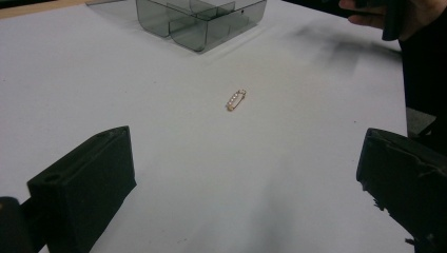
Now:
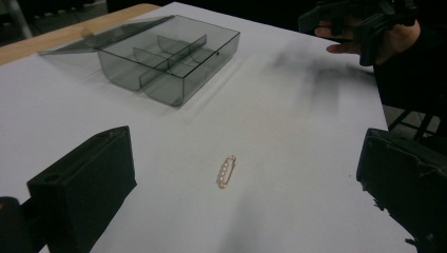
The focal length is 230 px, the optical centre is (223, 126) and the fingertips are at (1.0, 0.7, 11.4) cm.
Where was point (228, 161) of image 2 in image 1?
[238, 94]
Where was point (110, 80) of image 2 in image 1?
[143, 28]
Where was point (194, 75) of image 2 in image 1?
[218, 28]
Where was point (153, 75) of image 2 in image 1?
[182, 26]
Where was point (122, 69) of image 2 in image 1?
[155, 14]
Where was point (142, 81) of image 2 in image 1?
[171, 28]
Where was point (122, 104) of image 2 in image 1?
[151, 46]
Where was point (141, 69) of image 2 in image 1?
[171, 15]
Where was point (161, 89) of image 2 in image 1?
[187, 38]
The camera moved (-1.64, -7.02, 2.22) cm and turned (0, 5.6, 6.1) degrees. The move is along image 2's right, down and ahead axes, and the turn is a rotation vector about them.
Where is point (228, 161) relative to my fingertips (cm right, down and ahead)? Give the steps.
Same point in image 1: (238, 94)
Lens distortion: small
With the camera's turn undone = (238, 94) rotated by (0, -5.6, -6.1) degrees = (212, 94)
Disparity in y = 94 - 161 = -67 px
Pixels from centre = 94 - 126 = -32 px
Depth = (focal length * move down - pixels from centre * move ahead) / disparity = (230 * (-7.02) - (-32) * 2.22) / (-67) = (-1614.6 - (-71.04)) / (-67) = -1543.56 / (-67) = 23.0 cm
Right of the camera = (x - centre x) * depth / focal length = (228 - 223) * 23.0 / 230 = 0.5 cm
Down from the camera = (y - centre y) * depth / focal length = (161 - 126) * 23.0 / 230 = 3.5 cm
Offset = (right, down, depth) - fingertips = (0.5, 3.5, 23.0) - (1.0, 0.7, 11.4) = (-0.5, 2.8, 11.6) cm
Would the fingertips close on that exact spot? no
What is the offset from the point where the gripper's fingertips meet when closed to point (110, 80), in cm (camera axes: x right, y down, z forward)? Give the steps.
Same point in image 1: (143, 28)
Lens distortion: small
With the camera's turn undone = (143, 28) rotated by (0, -5.6, -6.1) degrees = (106, 34)
Disparity in y = 34 - 80 = -46 px
Pixels from centre = 34 - 126 = -92 px
Depth = (focal length * move down - pixels from centre * move ahead) / disparity = (230 * (-7.02) - (-92) * 2.22) / (-46) = (-1614.6 - (-204.24)) / (-46) = -1410.36 / (-46) = 30.7 cm
Right of the camera ≈ -15.3 cm
Down from the camera ≈ -6.2 cm
Offset = (right, down, depth) - fingertips = (-15.3, -6.2, 30.7) - (1.0, 0.7, 11.4) = (-16.3, -6.9, 19.3) cm
Would the fingertips close on that exact spot? no
